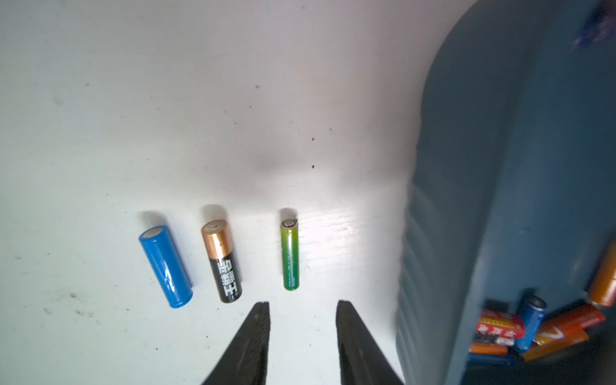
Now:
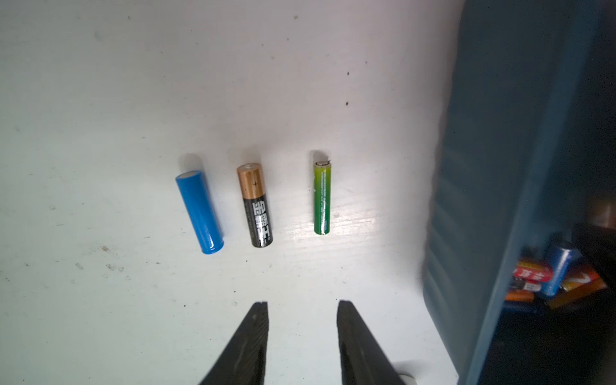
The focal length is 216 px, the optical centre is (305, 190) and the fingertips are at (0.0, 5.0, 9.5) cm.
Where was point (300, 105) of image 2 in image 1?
[265, 167]
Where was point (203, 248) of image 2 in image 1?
[171, 303]
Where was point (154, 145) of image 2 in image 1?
[117, 202]
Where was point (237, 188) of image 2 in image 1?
[204, 243]
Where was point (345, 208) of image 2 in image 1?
[315, 262]
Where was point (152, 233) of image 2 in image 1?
[120, 282]
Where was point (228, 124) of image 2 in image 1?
[192, 183]
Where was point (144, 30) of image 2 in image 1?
[103, 96]
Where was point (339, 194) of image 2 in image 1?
[309, 249]
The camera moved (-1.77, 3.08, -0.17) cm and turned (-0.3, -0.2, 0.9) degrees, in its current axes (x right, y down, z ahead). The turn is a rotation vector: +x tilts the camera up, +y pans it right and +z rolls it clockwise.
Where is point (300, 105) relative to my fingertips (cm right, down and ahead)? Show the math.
In image 1: (265, 167)
Lens distortion: small
With the camera's turn undone = (265, 167) rotated by (0.3, 0.2, -0.9) degrees = (265, 166)
Shift in y = 166 - 105 = 61 px
Pixels from centre = 166 - 190 = -24 px
Depth = (focal length * move down - pixels from centre * move ahead) / shift = (216 * 3.08 - (-24) * (-0.17)) / 61 = (665.28 - 4.08) / 61 = 661.2 / 61 = 10.8 cm
Right of the camera ~ -0.3 cm
Down from the camera ~ -4.0 cm
Offset = (right, down, depth) - fingertips = (-0.3, -4.0, 10.8) - (0.0, 5.0, 9.5) = (-0.3, -9.0, 1.3) cm
If I closed now, would that point be between the fingertips? no
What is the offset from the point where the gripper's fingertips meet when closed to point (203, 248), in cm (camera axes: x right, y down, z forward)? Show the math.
In image 1: (171, 303)
Lens distortion: small
With the camera's turn undone = (171, 303) rotated by (0.3, 0.2, -0.9) degrees = (174, 303)
Shift in y = 303 - 248 = 55 px
Pixels from centre = 303 - 190 = 113 px
Depth = (focal length * move down - pixels from centre * move ahead) / shift = (216 * 3.08 - 113 * (-0.17)) / 55 = (665.28 - (-19.21)) / 55 = 684.49 / 55 = 12.4 cm
Right of the camera = (x - centre x) * depth / focal length = (203 - 305) * 12.4 / 216 = -5.9 cm
Down from the camera = (y - centre y) * depth / focal length = (248 - 190) * 12.4 / 216 = 3.3 cm
Offset = (right, down, depth) - fingertips = (-5.9, 3.3, 12.4) - (0.0, 5.0, 9.5) = (-5.9, -1.7, 2.9) cm
If I closed now, would that point be between the fingertips? no
